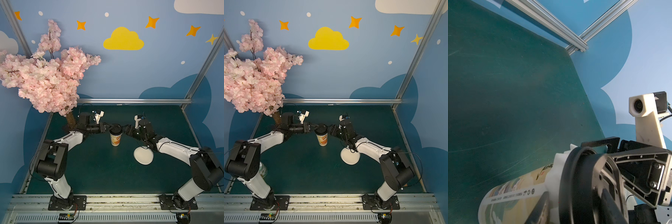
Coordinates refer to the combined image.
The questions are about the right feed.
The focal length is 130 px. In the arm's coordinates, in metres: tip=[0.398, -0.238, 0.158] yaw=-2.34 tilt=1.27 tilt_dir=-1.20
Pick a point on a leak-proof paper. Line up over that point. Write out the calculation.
Leak-proof paper: at (559, 161)
Spot straight below the gripper: (575, 189)
Gap right in the image ≈ -0.010 m
Gap up in the image ≈ 0.019 m
Image right, in the arm's axes = (cos(yaw), sin(yaw)) = (cos(-2.34), sin(-2.34)) = (-0.696, -0.718)
Image up, in the arm's axes = (-sin(yaw), cos(yaw)) = (0.718, -0.696)
Move = gap right · image right + gap up · image up = -0.010 · (-0.696, -0.718) + 0.019 · (0.718, -0.696) = (0.021, -0.006) m
Target = tip + move = (0.398, -0.238) + (0.021, -0.006) = (0.419, -0.244) m
Length of the move = √(0.021² + (-0.006)²) = 0.022 m
Lined up before the move (within 0.02 m)? 0.022 ≥ 0.02, so no
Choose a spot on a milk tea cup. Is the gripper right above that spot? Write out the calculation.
Milk tea cup: at (514, 194)
Spot straight below the gripper: (575, 189)
Gap right in the image ≈ -0.009 m
Gap up in the image ≈ -0.002 m
Image right, in the arm's axes = (cos(yaw), sin(yaw)) = (cos(-2.34), sin(-2.34)) = (-0.696, -0.718)
Image up, in the arm's axes = (-sin(yaw), cos(yaw)) = (0.718, -0.696)
Move = gap right · image right + gap up · image up = -0.009 · (-0.696, -0.718) + (-0.002) · (0.718, -0.696) = (0.005, 0.008) m
Target = tip + move = (0.398, -0.238) + (0.005, 0.008) = (0.403, -0.230) m
Length of the move = √(0.005² + 0.008²) = 0.009 m
Lined up (within 0.02 m)? 0.009 < 0.02, so yes
